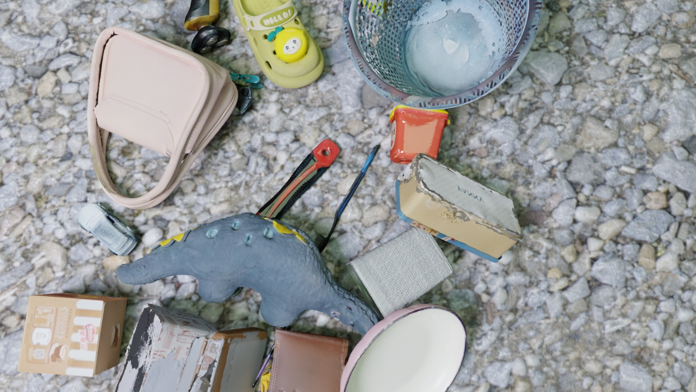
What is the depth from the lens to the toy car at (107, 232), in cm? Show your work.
Edges: (81, 208), (133, 249)
Actual span across the view ~ 9.2 cm
Span in the image = sqrt((133 - 81)**2 + (249 - 208)**2) = 66 px
Focal length ~ 500 px
Depth = focal length * actual span / span in the image = 500 * 9.2 / 66 = 69.7 cm
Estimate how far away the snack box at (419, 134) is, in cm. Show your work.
Edges: (389, 121), (450, 121)
Actual span across the view ~ 8.5 cm
Span in the image = 450 - 389 = 61 px
Depth = focal length * actual span / span in the image = 500 * 8.5 / 61 = 69.7 cm
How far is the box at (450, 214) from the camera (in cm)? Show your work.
Edges: (397, 177), (518, 240)
Actual span across the view ~ 18.3 cm
Span in the image = sqrt((518 - 397)**2 + (240 - 177)**2) = 136 px
Depth = focal length * actual span / span in the image = 500 * 18.3 / 136 = 67.3 cm
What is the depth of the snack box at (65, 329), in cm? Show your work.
Edges: (23, 334), (122, 334)
Actual span across the view ~ 13.0 cm
Span in the image = 122 - 23 = 99 px
Depth = focal length * actual span / span in the image = 500 * 13.0 / 99 = 65.7 cm
